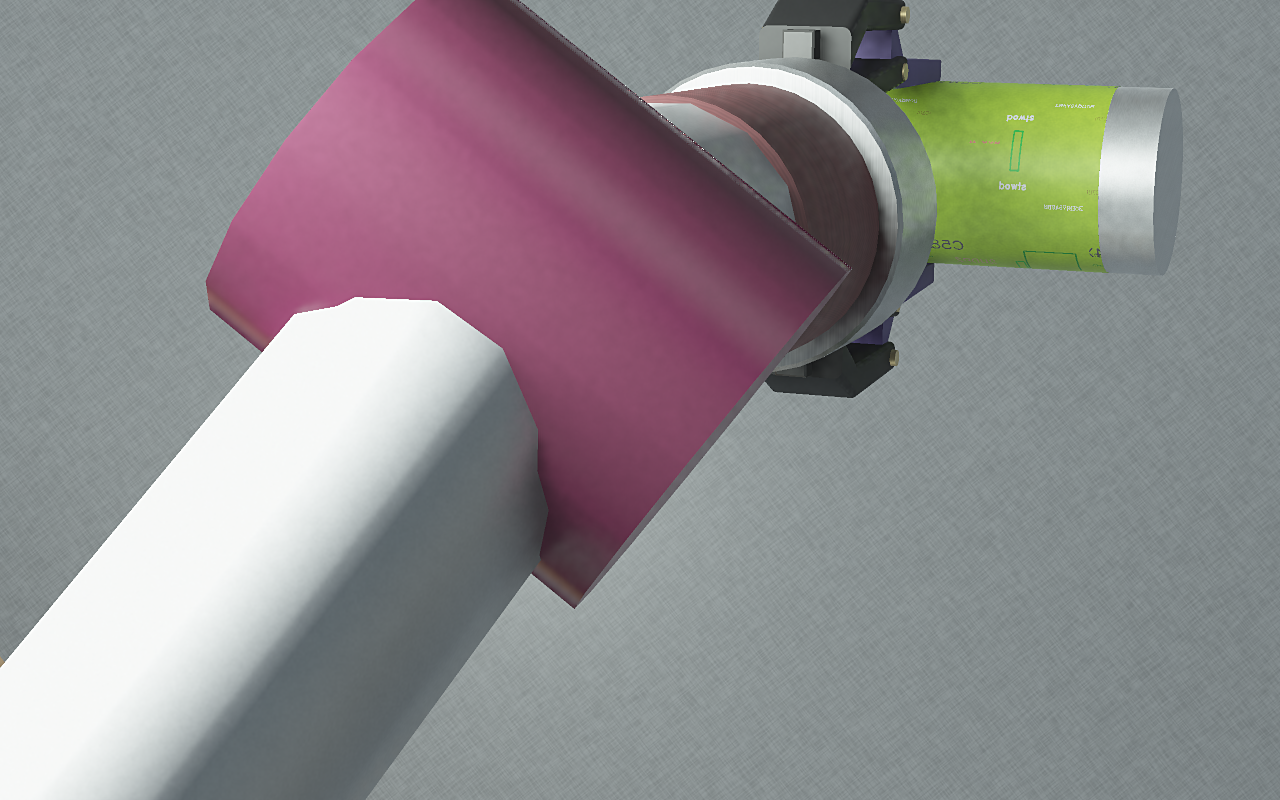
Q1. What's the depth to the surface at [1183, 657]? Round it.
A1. approximately 1.6 m

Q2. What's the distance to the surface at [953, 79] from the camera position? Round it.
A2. approximately 1.7 m

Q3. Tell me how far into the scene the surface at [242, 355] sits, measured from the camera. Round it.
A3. approximately 1.6 m

